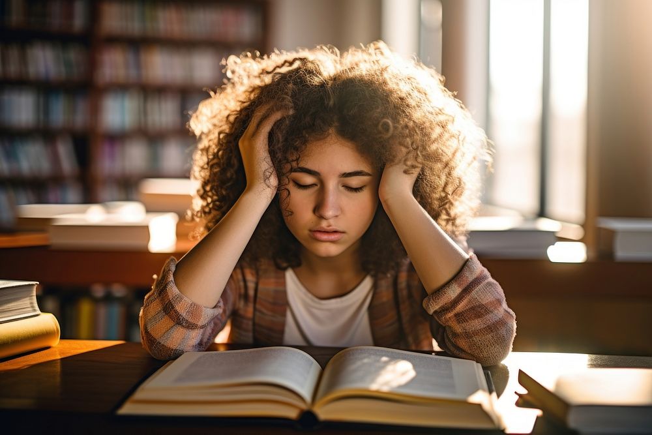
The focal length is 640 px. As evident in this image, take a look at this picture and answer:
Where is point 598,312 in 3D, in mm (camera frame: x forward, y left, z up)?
(1982, -849, -297)

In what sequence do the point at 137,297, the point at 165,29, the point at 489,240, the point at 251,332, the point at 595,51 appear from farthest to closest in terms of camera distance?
the point at 165,29, the point at 137,297, the point at 595,51, the point at 489,240, the point at 251,332

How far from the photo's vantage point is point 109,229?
65.3 inches

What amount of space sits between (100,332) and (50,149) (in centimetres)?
248

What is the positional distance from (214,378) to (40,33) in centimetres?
433

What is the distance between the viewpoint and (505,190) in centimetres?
460

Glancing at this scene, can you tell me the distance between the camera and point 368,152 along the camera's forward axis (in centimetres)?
113

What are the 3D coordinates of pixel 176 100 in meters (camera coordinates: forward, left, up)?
(4.59, 1.08, 0.84)

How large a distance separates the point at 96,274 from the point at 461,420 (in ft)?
4.08

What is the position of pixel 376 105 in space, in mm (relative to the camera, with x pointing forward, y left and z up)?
(1154, -92, 204)

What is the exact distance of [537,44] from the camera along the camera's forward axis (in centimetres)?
355

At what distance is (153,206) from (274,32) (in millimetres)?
2530

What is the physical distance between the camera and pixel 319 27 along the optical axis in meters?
5.27

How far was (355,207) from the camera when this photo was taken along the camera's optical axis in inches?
43.7

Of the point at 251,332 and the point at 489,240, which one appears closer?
the point at 251,332

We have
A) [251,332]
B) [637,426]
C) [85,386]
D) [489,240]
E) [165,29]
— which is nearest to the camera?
[637,426]

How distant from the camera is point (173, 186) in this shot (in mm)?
2811

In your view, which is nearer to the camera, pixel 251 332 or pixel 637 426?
pixel 637 426

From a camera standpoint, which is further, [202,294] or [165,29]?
[165,29]

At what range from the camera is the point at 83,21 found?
14.4 feet

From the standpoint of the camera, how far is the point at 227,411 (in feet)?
2.21

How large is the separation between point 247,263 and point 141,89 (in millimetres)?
3612

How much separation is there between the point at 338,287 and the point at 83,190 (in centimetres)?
370
